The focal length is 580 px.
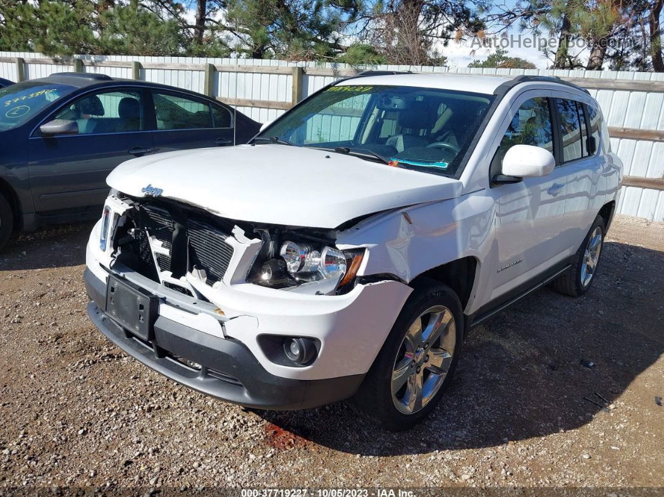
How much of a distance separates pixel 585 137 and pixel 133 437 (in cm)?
417

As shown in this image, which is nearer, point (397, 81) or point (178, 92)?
point (397, 81)

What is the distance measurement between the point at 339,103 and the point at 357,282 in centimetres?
223

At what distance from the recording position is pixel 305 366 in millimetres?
2509

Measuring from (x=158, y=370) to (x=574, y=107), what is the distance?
385 centimetres

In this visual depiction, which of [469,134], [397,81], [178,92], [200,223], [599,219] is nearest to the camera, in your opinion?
[200,223]

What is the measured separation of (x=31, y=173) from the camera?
17.7ft

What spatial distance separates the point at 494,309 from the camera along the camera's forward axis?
152 inches

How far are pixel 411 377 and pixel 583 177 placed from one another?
99.2 inches

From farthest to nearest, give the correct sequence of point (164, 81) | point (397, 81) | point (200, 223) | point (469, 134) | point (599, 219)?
point (164, 81) > point (599, 219) > point (397, 81) > point (469, 134) > point (200, 223)

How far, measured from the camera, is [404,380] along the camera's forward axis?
303 centimetres

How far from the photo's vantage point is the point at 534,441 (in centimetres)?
320

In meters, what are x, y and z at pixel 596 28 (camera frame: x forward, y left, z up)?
(10.53, -4.84, 4.02)

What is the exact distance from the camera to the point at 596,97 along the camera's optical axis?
9.15 metres

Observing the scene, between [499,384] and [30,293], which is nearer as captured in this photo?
[499,384]

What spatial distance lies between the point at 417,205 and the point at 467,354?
1719 millimetres

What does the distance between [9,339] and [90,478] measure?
1.71 metres

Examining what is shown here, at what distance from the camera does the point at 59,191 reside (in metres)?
5.61

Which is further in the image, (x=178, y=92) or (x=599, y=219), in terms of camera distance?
(x=178, y=92)

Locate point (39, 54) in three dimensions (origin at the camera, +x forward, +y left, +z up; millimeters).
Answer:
(15587, 7923, 5251)

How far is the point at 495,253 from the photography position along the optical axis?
3.48 meters

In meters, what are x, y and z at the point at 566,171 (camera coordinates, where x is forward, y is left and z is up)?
(4.34, -1.77, 0.58)

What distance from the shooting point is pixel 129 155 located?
19.9ft
